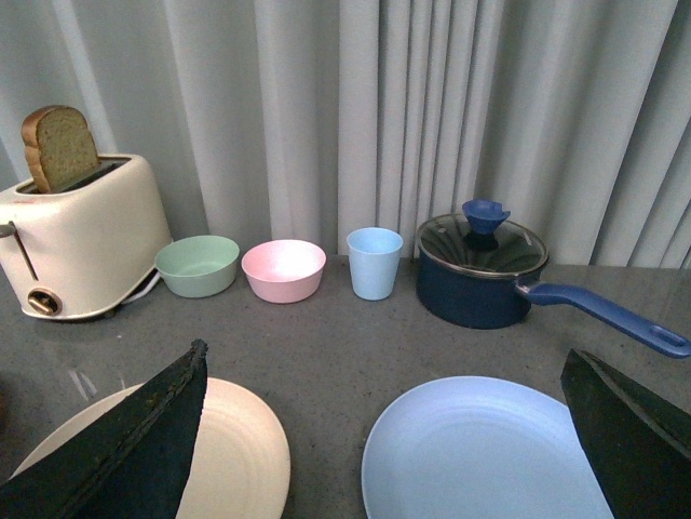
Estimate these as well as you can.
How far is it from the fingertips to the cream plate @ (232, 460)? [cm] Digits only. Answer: 31.9
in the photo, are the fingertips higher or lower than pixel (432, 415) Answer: Higher.
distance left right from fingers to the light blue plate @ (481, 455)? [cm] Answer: 11.2 to the right
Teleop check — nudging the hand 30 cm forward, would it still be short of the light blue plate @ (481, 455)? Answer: No.
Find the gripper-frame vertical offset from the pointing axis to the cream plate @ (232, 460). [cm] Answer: 25.7 down
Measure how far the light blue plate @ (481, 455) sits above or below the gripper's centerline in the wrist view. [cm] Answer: 26.7 down
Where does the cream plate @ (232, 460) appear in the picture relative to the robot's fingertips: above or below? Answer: Below.
